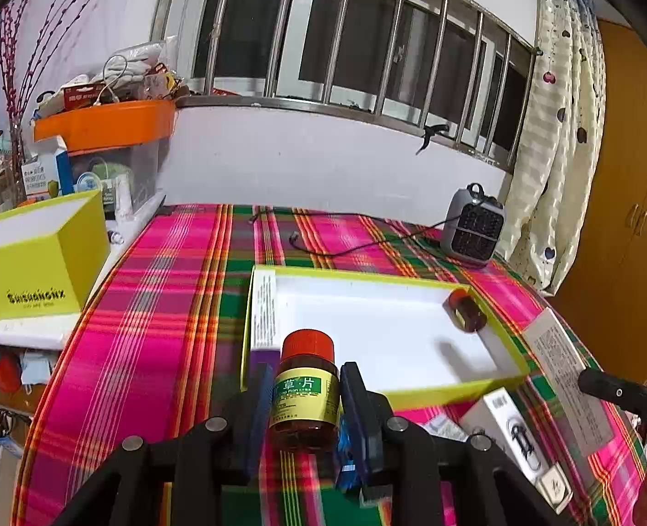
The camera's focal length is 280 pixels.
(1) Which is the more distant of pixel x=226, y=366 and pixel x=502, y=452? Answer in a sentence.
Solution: Of pixel x=226, y=366 and pixel x=502, y=452, the one sitting further away is pixel x=226, y=366.
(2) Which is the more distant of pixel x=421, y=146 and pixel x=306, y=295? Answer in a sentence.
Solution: Of pixel x=421, y=146 and pixel x=306, y=295, the one sitting further away is pixel x=421, y=146.
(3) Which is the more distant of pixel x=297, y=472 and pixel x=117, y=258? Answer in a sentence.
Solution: Of pixel x=297, y=472 and pixel x=117, y=258, the one sitting further away is pixel x=117, y=258.
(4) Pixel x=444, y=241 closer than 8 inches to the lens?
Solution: no
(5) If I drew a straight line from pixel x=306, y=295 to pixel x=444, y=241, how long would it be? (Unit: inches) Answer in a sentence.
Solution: The estimated distance from pixel x=444, y=241 to pixel x=306, y=295 is 12.5 inches.
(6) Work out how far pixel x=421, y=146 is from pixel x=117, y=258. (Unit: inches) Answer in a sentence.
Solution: A straight line from pixel x=421, y=146 to pixel x=117, y=258 would be 29.8 inches long.
